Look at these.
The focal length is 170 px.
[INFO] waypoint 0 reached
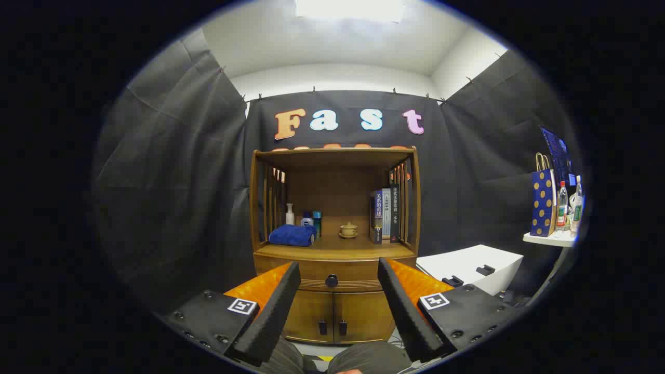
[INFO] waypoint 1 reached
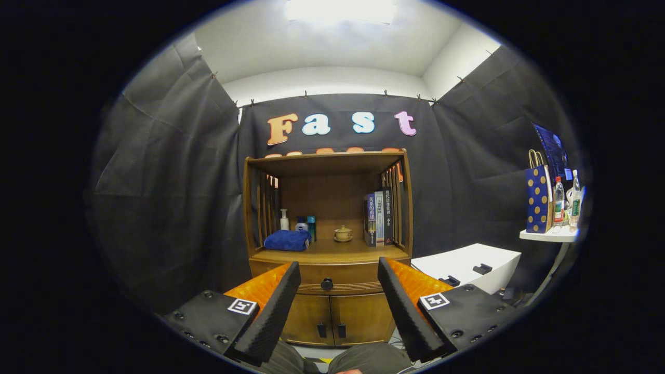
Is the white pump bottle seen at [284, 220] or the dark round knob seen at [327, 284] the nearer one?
The dark round knob

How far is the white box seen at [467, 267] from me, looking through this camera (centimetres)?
About 52.4 centimetres

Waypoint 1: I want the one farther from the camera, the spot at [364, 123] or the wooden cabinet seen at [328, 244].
The spot at [364, 123]

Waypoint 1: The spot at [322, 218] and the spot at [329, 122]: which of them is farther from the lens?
The spot at [329, 122]

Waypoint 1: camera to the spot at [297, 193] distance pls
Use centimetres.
About 97.6 centimetres

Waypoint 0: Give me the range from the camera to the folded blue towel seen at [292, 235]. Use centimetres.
About 69.5 centimetres

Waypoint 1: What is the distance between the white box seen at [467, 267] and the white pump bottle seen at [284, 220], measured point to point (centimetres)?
About 98.0 centimetres

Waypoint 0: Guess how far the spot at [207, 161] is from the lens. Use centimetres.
About 96.3 centimetres

